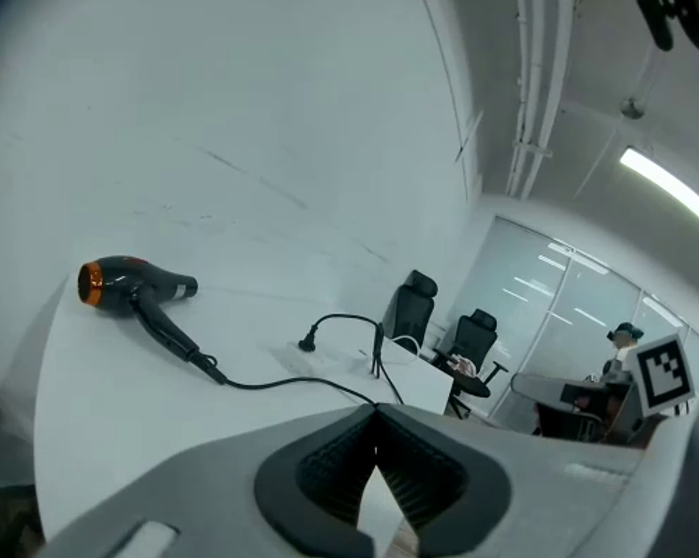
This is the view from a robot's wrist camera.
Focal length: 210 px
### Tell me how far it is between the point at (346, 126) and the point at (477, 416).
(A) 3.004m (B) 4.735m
(A) 3.004m

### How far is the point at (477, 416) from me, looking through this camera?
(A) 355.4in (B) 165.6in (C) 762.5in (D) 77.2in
(D) 77.2in

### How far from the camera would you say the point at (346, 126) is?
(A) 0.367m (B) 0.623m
(B) 0.623m

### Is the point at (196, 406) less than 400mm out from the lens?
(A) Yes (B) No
(A) Yes

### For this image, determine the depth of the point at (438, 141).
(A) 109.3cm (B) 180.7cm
(A) 109.3cm

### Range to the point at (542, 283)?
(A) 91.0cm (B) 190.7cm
(B) 190.7cm

